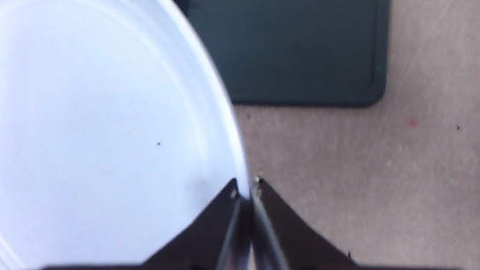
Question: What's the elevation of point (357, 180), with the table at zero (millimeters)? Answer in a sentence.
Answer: It's 0 millimetres up.

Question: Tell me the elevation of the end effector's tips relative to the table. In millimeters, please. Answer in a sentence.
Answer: The tips are 236 millimetres up.

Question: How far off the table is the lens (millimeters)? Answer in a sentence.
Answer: It's 364 millimetres up.

